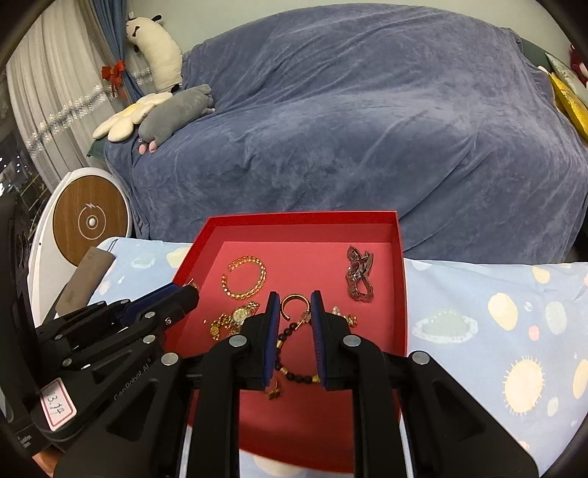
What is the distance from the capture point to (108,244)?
0.43 meters

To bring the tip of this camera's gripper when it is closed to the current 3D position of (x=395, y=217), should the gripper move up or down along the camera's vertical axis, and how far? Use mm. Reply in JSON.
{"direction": "up", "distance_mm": 58}

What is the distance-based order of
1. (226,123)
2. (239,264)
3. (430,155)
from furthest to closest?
(226,123)
(430,155)
(239,264)

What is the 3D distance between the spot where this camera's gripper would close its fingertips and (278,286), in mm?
128

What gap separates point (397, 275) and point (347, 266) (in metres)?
0.06

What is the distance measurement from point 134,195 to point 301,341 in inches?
45.26

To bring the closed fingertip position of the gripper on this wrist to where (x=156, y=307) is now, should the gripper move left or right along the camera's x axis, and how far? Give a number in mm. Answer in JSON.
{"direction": "left", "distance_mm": 86}

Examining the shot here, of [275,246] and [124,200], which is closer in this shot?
[275,246]

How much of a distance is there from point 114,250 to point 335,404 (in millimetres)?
523

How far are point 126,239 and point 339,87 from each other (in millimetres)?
880

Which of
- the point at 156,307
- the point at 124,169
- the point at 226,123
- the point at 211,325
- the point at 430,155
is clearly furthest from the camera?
the point at 124,169

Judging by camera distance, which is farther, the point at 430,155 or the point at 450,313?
the point at 430,155

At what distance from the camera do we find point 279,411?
15.8 cm

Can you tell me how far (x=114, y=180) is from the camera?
2.795 feet

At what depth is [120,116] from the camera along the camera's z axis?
0.84 metres

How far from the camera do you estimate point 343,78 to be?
0.72 meters

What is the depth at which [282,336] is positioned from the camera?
207 millimetres

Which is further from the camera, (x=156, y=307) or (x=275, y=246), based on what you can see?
(x=275, y=246)

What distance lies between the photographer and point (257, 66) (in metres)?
0.87

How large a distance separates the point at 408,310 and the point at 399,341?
0.163ft

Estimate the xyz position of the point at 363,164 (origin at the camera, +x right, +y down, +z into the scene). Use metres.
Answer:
(0.188, -0.200, 0.571)

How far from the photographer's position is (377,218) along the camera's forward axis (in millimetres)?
235

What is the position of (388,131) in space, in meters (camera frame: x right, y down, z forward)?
(0.248, -0.281, 0.511)

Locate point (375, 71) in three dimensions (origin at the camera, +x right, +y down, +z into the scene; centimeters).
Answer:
(32.0, -65.9, 67.3)

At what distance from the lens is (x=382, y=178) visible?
570mm

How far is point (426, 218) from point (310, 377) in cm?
57.5

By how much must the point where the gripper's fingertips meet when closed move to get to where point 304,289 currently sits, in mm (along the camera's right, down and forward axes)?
(10, 19, 114)
